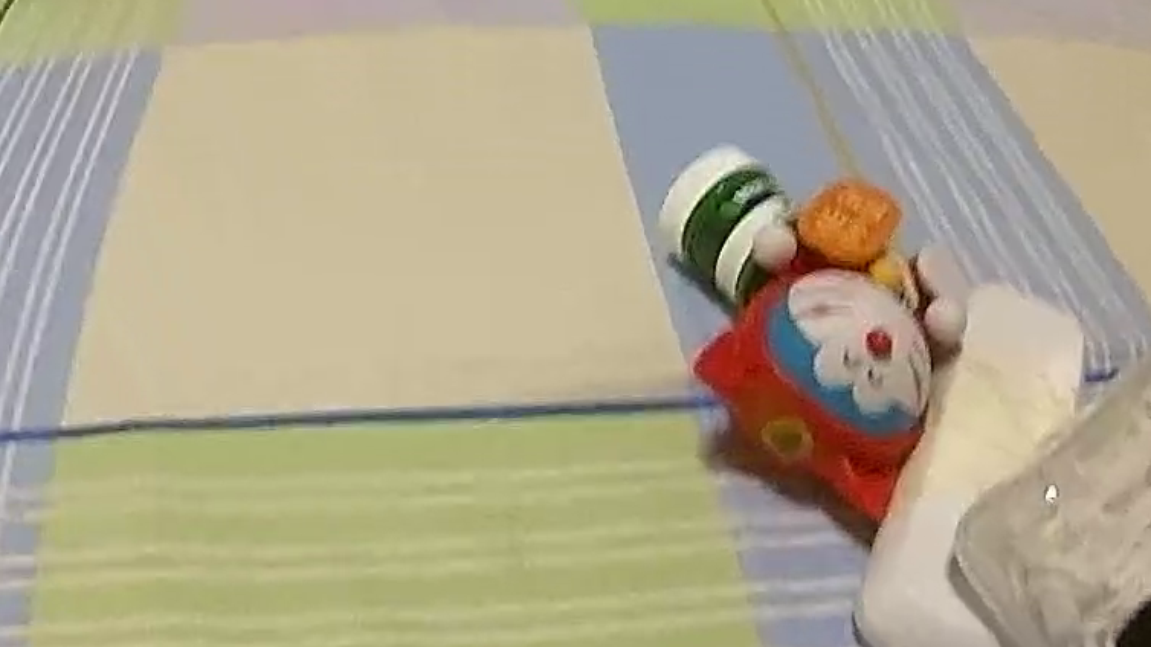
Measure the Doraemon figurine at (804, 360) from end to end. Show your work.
Physical size ≈ 4.3 cm
Endpoints: (737, 320), (919, 429)
Apparent size = sqrt((919 - 737)^2 + (429 - 320)^2) = 212 px
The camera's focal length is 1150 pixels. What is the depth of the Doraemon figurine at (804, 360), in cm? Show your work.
Depth = focal length * physical size / apparent size = 1150 * 4.3 / 212 = 23.3 cm
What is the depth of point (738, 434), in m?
0.25
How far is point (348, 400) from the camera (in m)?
0.25
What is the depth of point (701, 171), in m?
0.27
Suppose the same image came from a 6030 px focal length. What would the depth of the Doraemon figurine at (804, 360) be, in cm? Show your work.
Depth = focal length * physical size / apparent size = 6030 * 4.3 / 212 = 122.3 cm
